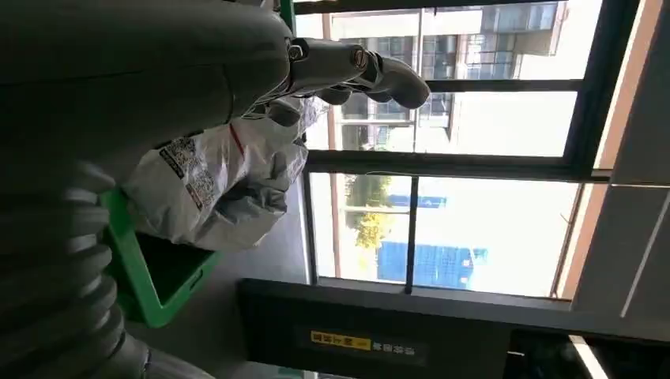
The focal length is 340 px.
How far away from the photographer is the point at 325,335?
0.48m

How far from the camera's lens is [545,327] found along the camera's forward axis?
41.2 centimetres

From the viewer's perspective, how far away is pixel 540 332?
1.364 ft

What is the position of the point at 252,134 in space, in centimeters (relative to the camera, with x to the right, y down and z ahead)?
(-7.7, -5.0, 29.6)

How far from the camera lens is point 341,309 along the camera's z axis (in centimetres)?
46.6

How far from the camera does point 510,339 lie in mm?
428

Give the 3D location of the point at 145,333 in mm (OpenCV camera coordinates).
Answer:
(-178, 130, 306)

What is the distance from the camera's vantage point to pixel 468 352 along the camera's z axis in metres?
0.45

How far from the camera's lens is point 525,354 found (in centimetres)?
42.9

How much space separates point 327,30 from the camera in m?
2.05

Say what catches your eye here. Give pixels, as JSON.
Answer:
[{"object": "crate", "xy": [135, 269]}]

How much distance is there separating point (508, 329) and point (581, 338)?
3.18 inches
